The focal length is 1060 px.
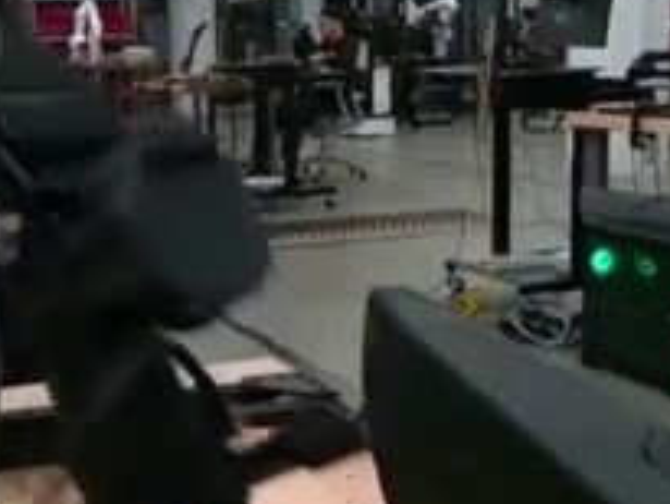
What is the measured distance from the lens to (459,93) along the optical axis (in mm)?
5913

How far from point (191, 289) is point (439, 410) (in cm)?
29.9

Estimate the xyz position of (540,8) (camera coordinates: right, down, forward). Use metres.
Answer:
(0.697, -0.859, 3.932)

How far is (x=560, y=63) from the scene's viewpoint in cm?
392.6

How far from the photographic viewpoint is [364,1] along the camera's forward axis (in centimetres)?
566.9

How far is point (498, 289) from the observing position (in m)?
4.00

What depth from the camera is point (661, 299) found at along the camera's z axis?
11.255ft

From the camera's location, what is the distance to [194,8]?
216.21 inches

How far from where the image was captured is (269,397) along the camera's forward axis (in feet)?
2.89

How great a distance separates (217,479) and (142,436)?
34 mm

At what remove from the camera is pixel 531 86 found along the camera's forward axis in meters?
3.90

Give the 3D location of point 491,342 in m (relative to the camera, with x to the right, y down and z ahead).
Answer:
(0.013, 0.007, 0.097)

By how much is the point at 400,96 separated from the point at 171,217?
543.3cm

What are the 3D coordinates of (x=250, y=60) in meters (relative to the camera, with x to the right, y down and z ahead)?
(-0.445, -0.998, 5.560)

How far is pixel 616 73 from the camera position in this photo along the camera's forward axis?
3.90m

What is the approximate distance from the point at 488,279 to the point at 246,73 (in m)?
2.04

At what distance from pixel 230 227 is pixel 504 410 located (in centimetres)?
32.1
